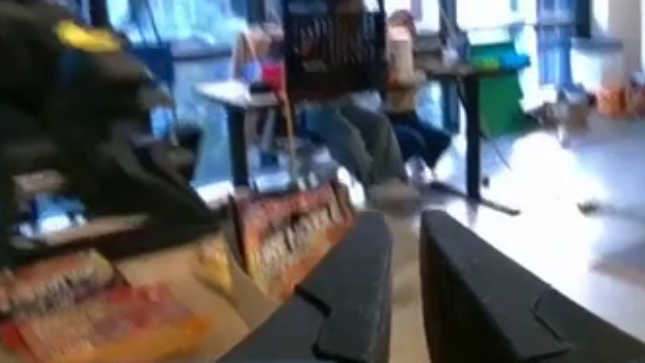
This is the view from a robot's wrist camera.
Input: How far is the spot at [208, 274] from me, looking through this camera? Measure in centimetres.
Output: approximately 66.8 centimetres
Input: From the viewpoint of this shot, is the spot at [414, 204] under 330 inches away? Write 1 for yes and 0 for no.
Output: 1
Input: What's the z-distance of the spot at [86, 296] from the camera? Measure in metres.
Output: approximately 0.609 metres
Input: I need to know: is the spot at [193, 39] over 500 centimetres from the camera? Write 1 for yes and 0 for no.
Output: 0
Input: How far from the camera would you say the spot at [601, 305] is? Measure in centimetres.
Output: approximately 238.6 centimetres
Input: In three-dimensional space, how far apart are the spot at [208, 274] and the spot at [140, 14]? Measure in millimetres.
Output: approximately 3222 millimetres
